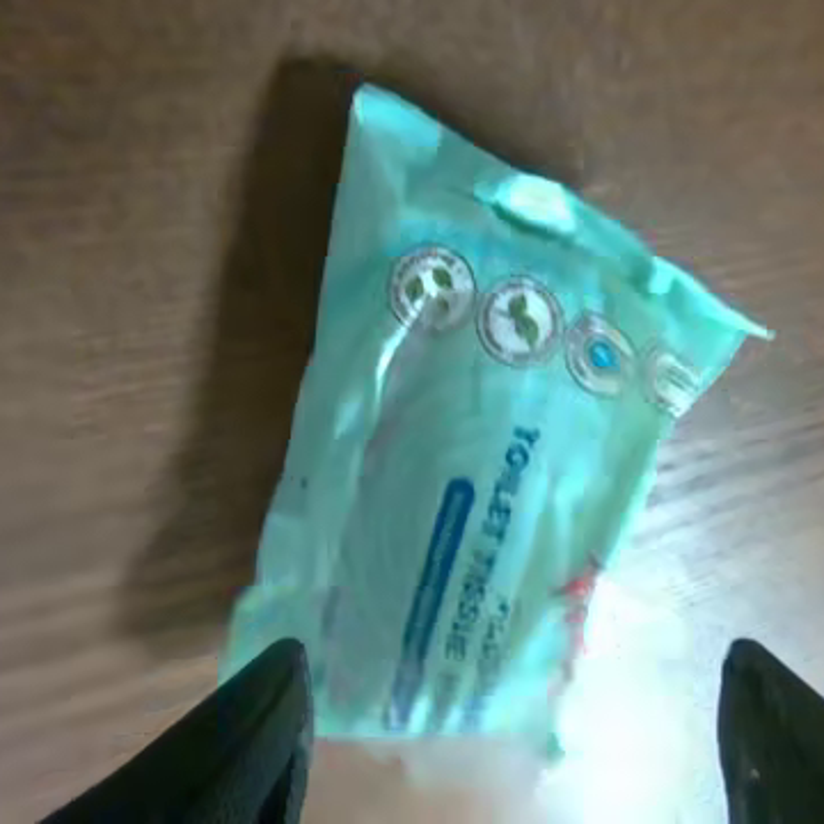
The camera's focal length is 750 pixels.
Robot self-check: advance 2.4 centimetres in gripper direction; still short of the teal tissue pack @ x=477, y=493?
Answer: Yep
